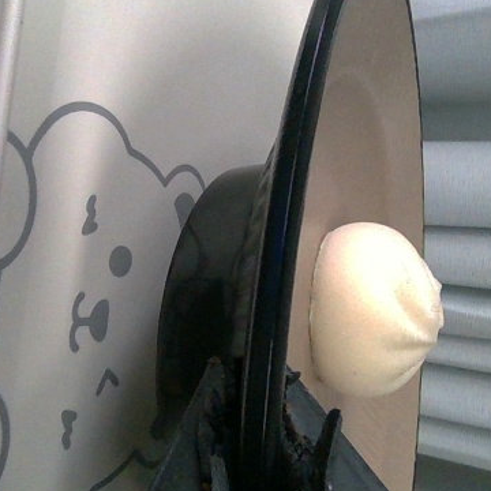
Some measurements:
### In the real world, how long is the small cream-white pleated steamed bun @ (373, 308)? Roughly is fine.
Roughly 2 in.

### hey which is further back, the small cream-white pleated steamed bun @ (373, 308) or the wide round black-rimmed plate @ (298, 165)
The small cream-white pleated steamed bun.

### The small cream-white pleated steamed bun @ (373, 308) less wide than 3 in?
Yes.

